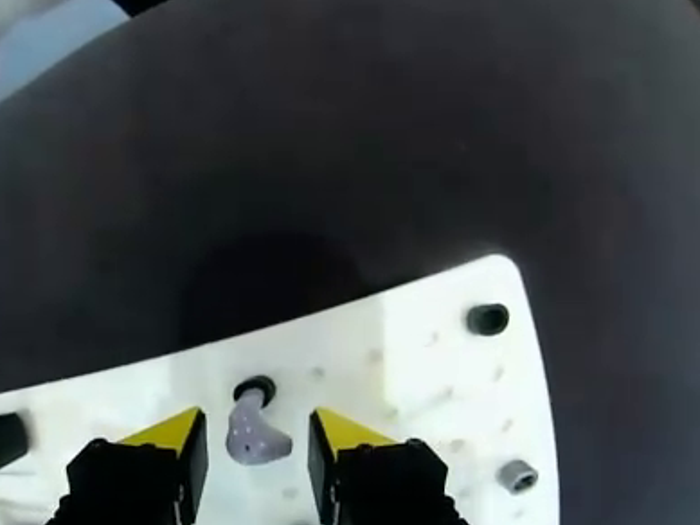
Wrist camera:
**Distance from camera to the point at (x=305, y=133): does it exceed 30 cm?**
no

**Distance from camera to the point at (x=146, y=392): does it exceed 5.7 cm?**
yes

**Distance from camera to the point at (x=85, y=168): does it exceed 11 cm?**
yes

